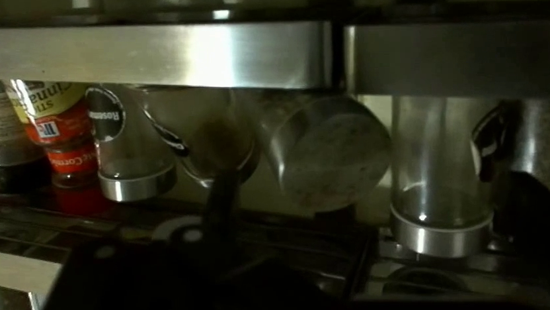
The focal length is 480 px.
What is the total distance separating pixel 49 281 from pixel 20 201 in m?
0.10

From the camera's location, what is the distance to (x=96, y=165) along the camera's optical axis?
0.30 m

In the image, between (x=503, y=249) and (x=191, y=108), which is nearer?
(x=191, y=108)

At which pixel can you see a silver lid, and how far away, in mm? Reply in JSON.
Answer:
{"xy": [441, 239], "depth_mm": 202}

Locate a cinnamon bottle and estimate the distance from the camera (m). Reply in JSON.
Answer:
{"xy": [55, 125], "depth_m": 0.273}

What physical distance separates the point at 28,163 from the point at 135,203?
0.238 feet

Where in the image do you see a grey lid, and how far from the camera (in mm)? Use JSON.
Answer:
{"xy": [336, 154], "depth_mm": 173}

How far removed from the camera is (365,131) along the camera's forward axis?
17.2 centimetres

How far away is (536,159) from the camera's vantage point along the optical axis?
7.66 inches

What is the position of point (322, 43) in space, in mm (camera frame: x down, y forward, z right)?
(-40, 172, 17)

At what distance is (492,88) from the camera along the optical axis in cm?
15.6

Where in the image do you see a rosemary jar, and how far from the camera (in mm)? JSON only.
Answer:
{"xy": [127, 145], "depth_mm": 263}

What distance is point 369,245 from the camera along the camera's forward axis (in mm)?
274

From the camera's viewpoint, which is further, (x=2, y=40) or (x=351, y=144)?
(x=2, y=40)

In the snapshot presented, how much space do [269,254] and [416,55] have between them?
0.15 meters

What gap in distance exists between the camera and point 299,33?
17.3cm

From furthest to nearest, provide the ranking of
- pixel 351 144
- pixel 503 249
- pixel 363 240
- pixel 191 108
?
pixel 363 240 > pixel 503 249 > pixel 191 108 > pixel 351 144

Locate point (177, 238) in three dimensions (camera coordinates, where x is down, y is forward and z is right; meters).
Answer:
(0.019, 0.115, -0.023)

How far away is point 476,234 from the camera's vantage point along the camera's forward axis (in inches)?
7.91

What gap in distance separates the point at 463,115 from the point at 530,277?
107mm

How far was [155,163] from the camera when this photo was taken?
0.898ft
